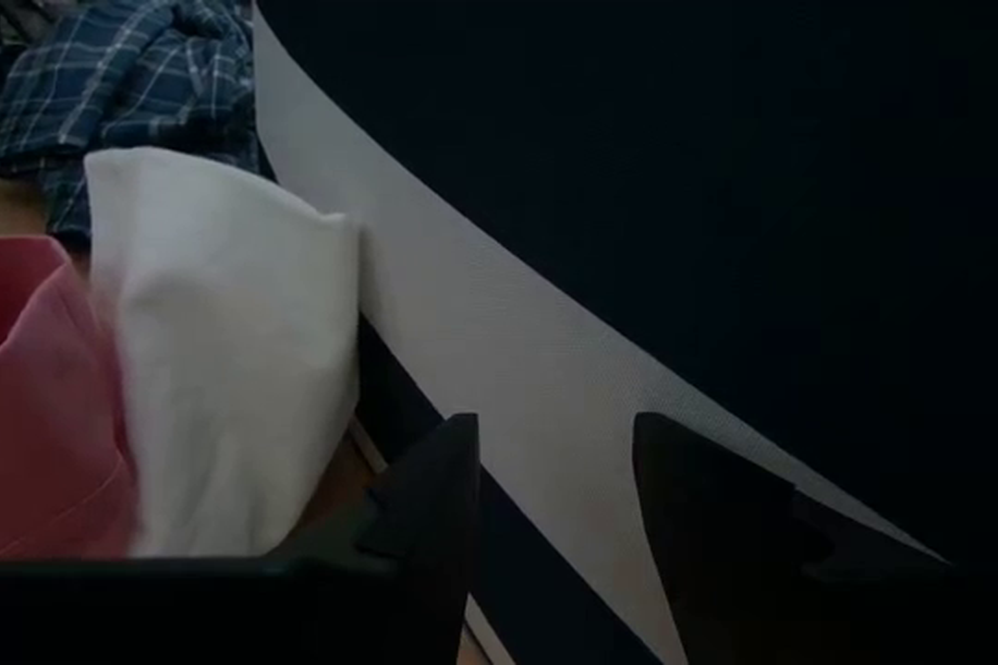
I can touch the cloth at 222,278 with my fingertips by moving 87 millimetres left, 12 millimetres up and 65 millimetres forward.
